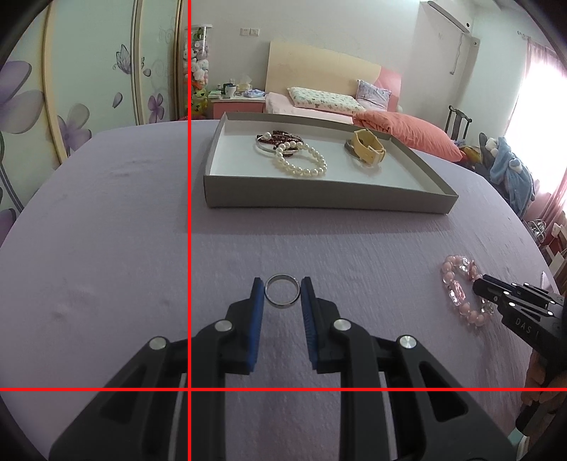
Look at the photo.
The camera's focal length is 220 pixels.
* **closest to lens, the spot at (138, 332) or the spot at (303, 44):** the spot at (138, 332)
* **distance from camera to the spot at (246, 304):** 89 millimeters
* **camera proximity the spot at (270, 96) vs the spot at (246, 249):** the spot at (246, 249)
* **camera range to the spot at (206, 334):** 67 millimeters
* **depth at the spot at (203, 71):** 1456 millimeters
